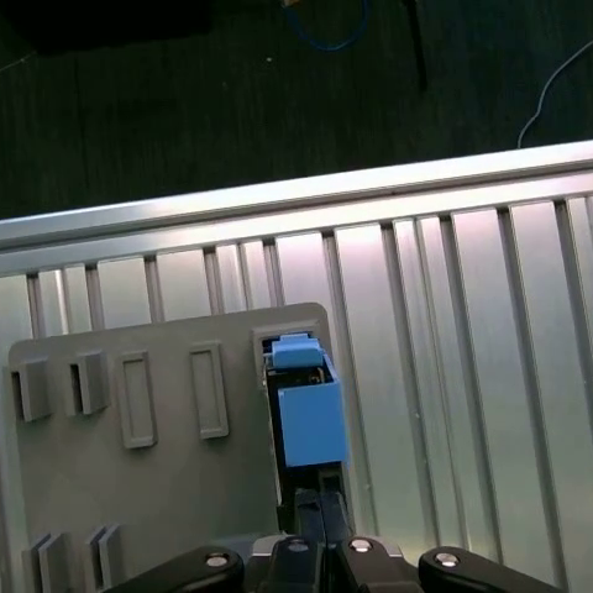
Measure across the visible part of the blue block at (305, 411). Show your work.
Physical span ≈ 2.1 cm
Opposite edges: (281, 414), (342, 407)
Apparent span = √((342 − 281)² + (414 − 407)²) = 61 px
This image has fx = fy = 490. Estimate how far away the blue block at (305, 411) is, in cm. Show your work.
Distance from the camera = focal length × physical span / apparent span = 490 × 2.1 / 61 = 16.9 cm
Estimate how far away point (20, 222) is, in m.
0.320
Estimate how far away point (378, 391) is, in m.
0.322
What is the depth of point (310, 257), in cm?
32.5
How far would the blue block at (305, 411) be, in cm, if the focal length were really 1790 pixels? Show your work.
Distance from the camera = focal length × physical span / apparent span = 1790 × 2.1 / 61 = 61.6 cm
